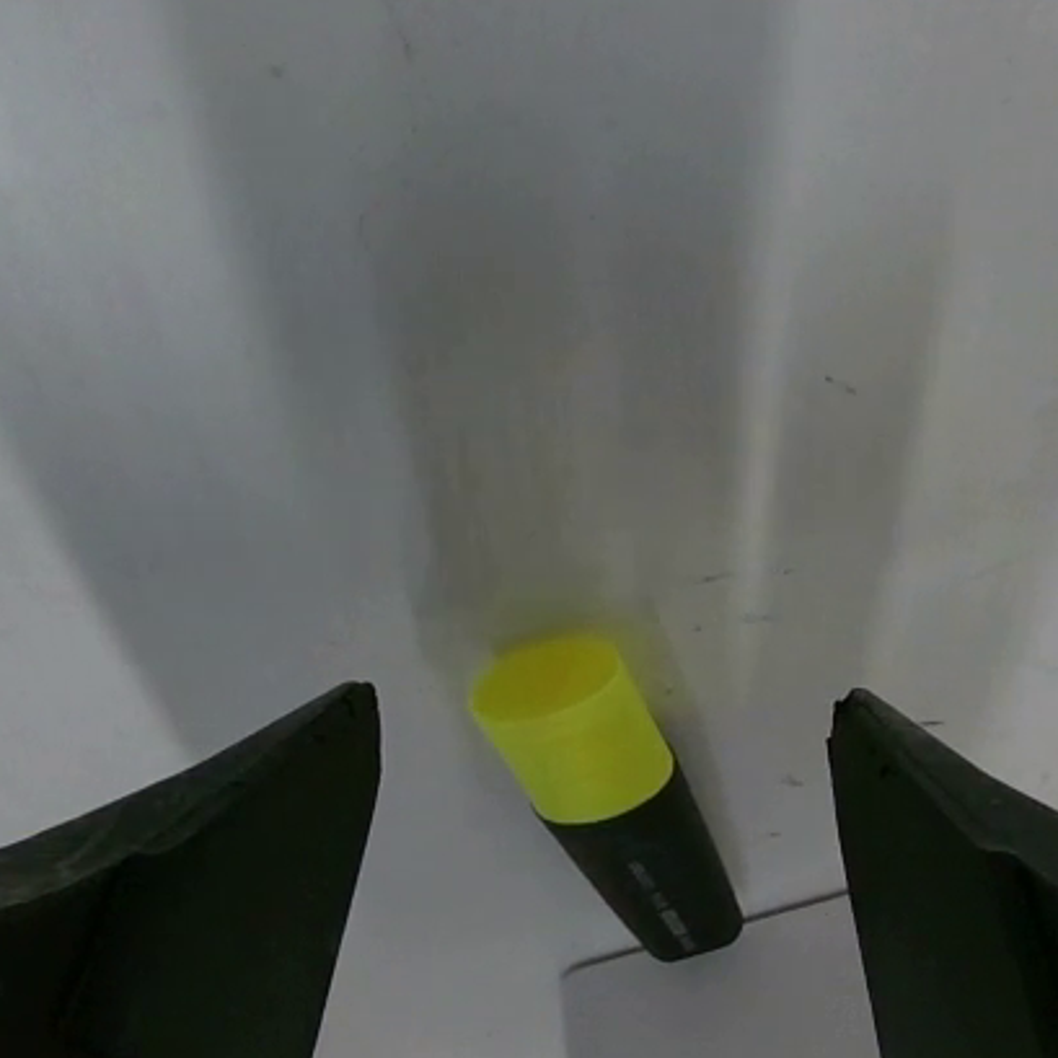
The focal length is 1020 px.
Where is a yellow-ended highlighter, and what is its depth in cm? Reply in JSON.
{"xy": [557, 704], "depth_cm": 16.1}
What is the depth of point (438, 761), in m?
0.186
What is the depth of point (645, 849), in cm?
19.1
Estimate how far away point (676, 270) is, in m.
0.125
